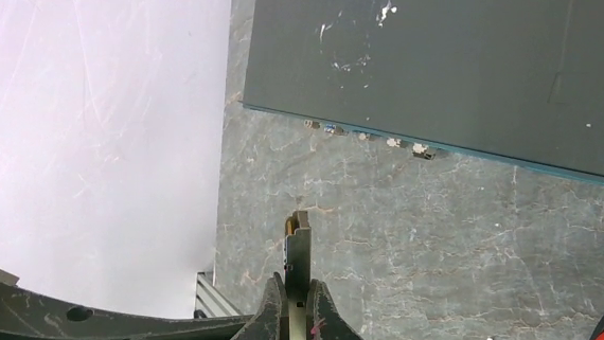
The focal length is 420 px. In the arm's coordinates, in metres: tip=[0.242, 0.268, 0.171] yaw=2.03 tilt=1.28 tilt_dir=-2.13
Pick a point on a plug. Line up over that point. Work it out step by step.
Plug: pixel (298, 242)
Going straight down, the gripper lands at: (549, 280)
Error right in the image ~ 0.017 m (as if seen from straight overhead; perspective puts the point's pixel left of the landing spot)
Error up in the image ~ 0.016 m
Image right, in the arm's axes = (cos(yaw), sin(yaw)) = (cos(2.03), sin(2.03)) = (-0.443, 0.896)
Image up, in the arm's axes = (-sin(yaw), cos(yaw)) = (-0.896, -0.443)
Move = error right * image right + error up * image up = 0.017 * (-0.443, 0.896) + 0.016 * (-0.896, -0.443) = (-0.022, 0.008) m
Goal = tip + move = (0.242, 0.268) + (-0.022, 0.008) = (0.220, 0.276) m
Distance to move = sqrt((-0.022)**2 + 0.008**2) = 0.023 m
Lined up before moving (within 0.02 m)? 0.023 >= 0.02, so no
